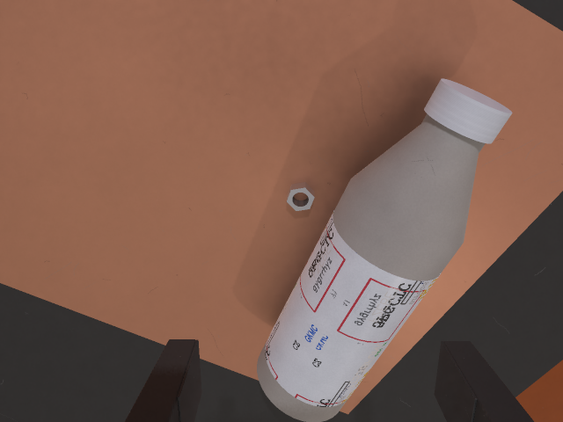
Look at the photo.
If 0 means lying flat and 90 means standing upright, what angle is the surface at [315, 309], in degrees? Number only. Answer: 47
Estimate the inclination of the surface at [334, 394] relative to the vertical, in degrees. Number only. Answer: 72
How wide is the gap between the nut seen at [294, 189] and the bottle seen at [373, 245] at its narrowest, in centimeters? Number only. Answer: 1.3
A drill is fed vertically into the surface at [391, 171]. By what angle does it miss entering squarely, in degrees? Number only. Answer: 64
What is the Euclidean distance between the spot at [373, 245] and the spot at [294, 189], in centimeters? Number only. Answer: 5.8
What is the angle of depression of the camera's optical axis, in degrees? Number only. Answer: 60
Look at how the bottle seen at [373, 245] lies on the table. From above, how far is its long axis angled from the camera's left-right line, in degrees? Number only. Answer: 69
